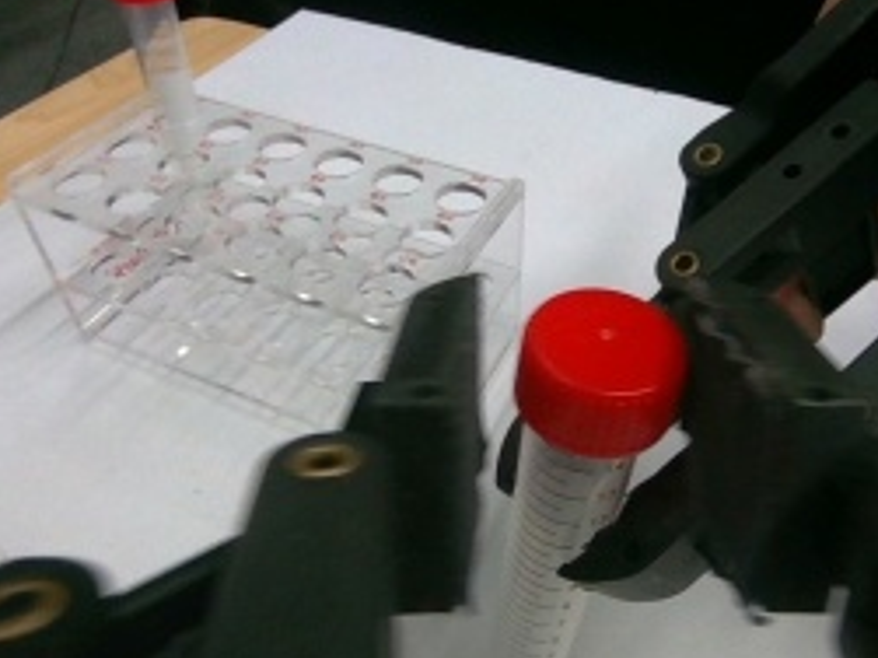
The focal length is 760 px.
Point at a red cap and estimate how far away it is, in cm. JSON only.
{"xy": [599, 379], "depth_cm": 9.3}
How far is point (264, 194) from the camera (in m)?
0.254
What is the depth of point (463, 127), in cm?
41.8
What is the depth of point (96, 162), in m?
0.261
